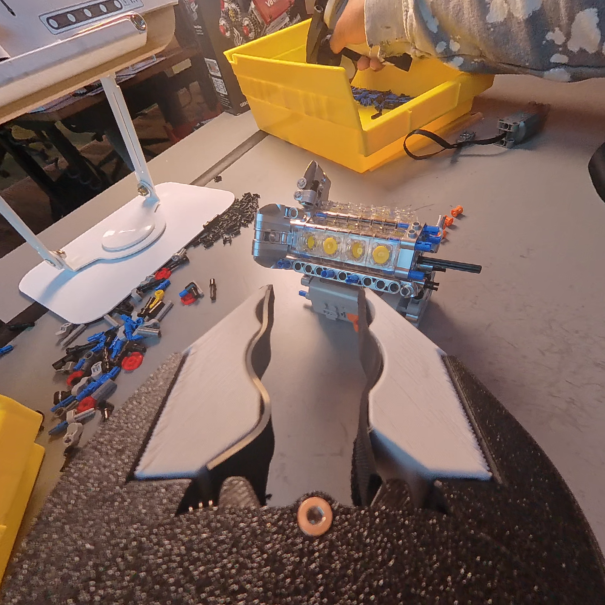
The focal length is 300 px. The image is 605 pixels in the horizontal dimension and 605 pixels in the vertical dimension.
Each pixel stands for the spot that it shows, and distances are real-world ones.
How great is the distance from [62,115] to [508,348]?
180.8 centimetres

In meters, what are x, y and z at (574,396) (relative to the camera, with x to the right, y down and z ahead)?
(0.150, 0.053, 0.156)

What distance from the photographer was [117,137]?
1.983 meters

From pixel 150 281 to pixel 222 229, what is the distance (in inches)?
3.67

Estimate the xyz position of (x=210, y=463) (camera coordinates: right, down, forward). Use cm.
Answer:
(-1.9, 3.4, 6.3)

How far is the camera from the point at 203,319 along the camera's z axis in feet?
0.865

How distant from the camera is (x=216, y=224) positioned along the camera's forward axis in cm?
35.8

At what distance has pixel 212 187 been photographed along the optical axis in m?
0.428

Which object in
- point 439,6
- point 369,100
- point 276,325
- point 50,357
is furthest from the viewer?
point 369,100

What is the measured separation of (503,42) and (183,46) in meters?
1.929

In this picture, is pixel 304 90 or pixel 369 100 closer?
pixel 304 90

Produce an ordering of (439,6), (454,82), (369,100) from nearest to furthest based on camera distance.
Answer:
(439,6) → (454,82) → (369,100)

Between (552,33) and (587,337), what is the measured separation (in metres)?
0.261

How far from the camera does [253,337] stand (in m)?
0.102

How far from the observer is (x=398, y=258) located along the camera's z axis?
0.173m

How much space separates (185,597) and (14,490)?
0.646 ft

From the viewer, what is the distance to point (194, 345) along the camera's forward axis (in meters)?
0.099

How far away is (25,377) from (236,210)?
0.253m

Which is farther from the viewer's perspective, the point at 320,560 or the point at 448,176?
the point at 448,176

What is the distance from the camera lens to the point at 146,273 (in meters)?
0.322

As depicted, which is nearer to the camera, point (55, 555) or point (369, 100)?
point (55, 555)

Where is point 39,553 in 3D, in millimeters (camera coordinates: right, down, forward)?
(-43, 42, 50)

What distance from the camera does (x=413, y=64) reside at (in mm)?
436
